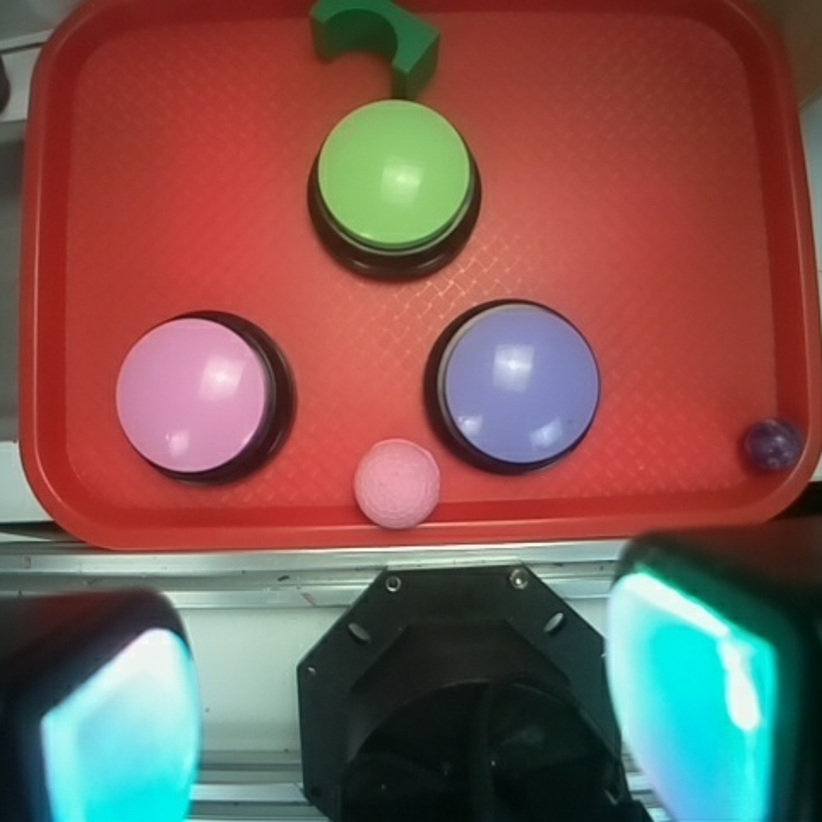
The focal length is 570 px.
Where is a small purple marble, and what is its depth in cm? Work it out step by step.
Pixel: (768, 446)
Edges: (742, 446), (804, 446)
Size in pixels = 804 - 742 = 62 px
True size ≈ 3.0 cm
Distance = focal length · true size / size in pixels = 570 · 3.0 / 62 = 27.6 cm
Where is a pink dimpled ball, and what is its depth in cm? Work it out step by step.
Pixel: (396, 482)
Edges: (397, 439), (397, 528)
Size in pixels = 528 - 439 = 89 px
True size ≈ 4.1 cm
Distance = focal length · true size / size in pixels = 570 · 4.1 / 89 = 26.3 cm
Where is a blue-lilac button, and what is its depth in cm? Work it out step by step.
Pixel: (512, 384)
Edges: (459, 327), (576, 444)
Size in pixels = √((576 - 459)² + (444 - 327)²) = 165 px
True size ≈ 7.5 cm
Distance = focal length · true size / size in pixels = 570 · 7.5 / 165 = 25.9 cm
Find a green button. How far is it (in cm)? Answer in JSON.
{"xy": [393, 177], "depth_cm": 25.7}
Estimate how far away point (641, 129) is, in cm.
29.5
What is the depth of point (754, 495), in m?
0.280
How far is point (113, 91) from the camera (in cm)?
29.2
